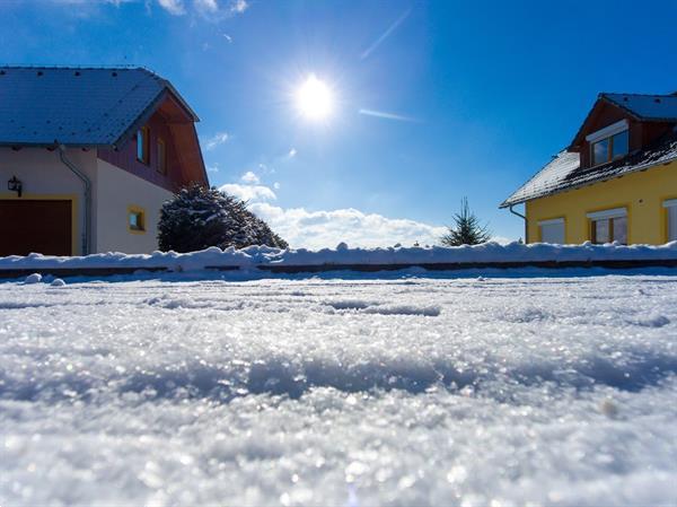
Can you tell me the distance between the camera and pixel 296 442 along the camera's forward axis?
46 centimetres

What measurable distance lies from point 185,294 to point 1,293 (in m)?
0.98

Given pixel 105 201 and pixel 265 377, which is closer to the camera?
pixel 265 377

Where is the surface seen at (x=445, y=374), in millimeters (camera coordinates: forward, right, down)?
(637, 186, 211)

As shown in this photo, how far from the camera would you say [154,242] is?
11047 millimetres

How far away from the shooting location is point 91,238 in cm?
809

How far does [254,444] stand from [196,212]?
8.20m

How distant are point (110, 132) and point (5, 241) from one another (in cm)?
356

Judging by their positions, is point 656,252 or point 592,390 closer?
point 592,390

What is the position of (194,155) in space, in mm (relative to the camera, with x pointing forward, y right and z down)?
(12711, -5021, -3426)

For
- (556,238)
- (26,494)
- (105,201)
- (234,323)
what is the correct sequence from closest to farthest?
1. (26,494)
2. (234,323)
3. (105,201)
4. (556,238)

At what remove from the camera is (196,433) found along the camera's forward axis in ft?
1.58

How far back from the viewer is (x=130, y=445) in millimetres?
453

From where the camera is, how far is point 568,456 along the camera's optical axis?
0.43 meters

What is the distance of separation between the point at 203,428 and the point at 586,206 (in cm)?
1233

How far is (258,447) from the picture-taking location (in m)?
0.45

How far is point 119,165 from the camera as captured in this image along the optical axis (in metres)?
8.89

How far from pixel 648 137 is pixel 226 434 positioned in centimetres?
1206

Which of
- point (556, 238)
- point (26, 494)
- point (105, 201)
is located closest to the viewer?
point (26, 494)

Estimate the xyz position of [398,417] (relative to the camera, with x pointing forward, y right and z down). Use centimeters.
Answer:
(52, 9, 23)

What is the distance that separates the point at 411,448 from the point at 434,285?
66.2 inches

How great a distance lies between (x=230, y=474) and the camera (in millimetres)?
405

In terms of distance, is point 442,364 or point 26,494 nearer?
point 26,494
